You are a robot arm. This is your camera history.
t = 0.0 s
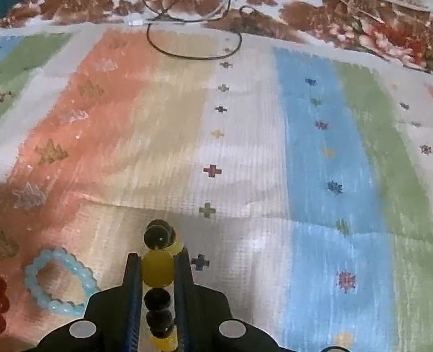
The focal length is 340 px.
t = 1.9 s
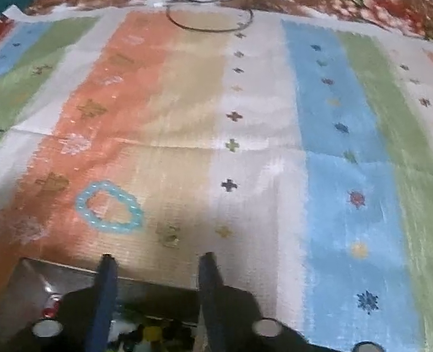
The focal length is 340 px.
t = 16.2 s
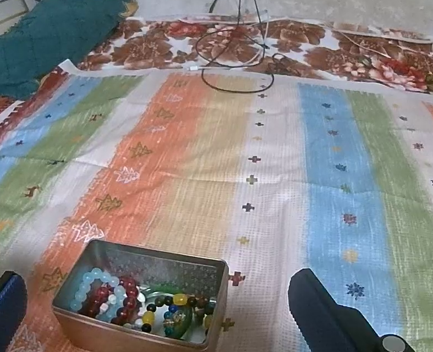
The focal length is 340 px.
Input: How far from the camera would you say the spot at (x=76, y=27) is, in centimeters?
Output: around 93.6 centimetres
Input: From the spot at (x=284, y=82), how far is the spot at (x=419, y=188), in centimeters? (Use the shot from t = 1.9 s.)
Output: around 24.2 centimetres
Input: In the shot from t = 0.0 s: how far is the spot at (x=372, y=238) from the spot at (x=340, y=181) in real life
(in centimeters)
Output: around 8.1 centimetres
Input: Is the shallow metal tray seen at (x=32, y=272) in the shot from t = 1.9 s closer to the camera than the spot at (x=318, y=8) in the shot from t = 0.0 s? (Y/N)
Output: Y
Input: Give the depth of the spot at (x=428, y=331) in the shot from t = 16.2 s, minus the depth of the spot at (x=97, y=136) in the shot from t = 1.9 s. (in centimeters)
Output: -10.7 centimetres
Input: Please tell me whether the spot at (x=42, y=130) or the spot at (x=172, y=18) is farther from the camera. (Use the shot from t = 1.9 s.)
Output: the spot at (x=172, y=18)
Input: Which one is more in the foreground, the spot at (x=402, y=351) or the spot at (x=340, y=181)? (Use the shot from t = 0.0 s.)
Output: the spot at (x=402, y=351)
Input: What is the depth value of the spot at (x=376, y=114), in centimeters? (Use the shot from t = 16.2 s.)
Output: around 67.2 centimetres
